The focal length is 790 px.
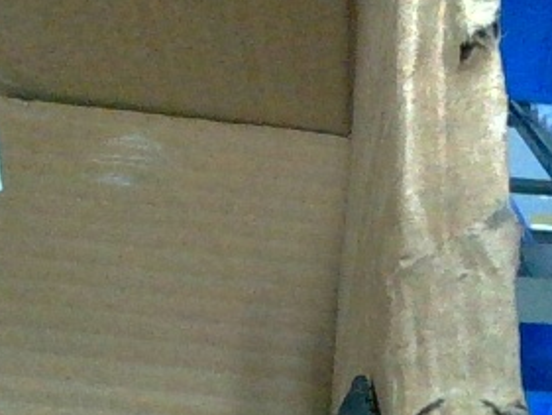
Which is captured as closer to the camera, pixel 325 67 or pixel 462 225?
pixel 462 225

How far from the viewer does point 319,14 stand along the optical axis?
0.241 m

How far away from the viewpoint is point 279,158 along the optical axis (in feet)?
0.964

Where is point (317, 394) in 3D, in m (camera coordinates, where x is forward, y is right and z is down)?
(0.250, 0.013, 0.060)

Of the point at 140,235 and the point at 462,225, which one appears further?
the point at 140,235

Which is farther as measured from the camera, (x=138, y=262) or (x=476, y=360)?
(x=138, y=262)

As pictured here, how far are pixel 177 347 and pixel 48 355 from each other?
42mm

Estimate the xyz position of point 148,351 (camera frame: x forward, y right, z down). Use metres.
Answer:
(0.261, -0.042, 0.047)

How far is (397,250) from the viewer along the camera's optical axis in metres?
0.079

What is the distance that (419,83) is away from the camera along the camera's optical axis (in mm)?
84

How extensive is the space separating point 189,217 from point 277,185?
0.034 meters

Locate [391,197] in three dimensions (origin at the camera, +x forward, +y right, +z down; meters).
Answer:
(0.086, 0.013, -0.001)

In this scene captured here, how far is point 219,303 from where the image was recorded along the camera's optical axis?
0.268 metres

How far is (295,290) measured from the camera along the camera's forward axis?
0.883 feet

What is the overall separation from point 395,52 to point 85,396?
0.198 m

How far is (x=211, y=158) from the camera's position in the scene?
0.295m

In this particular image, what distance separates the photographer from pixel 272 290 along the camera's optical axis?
0.884 feet

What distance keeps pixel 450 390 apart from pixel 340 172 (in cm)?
22.0

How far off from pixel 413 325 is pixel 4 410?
21.1 centimetres

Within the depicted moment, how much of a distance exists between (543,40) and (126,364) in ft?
2.354

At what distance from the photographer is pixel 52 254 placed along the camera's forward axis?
28.0 cm
